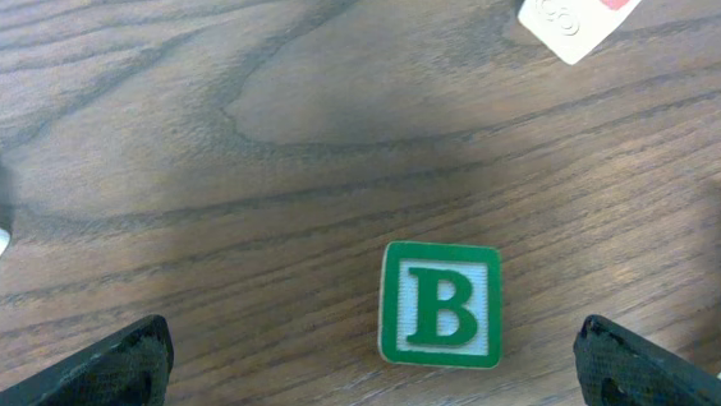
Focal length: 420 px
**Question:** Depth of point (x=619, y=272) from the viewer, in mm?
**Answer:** 135 mm

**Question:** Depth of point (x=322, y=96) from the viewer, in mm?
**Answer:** 154 mm

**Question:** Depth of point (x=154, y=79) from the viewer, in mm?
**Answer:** 157 mm

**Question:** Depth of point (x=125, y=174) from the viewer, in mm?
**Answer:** 147 mm

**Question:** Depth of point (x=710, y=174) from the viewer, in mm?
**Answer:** 143 mm

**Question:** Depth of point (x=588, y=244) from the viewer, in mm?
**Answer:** 138 mm

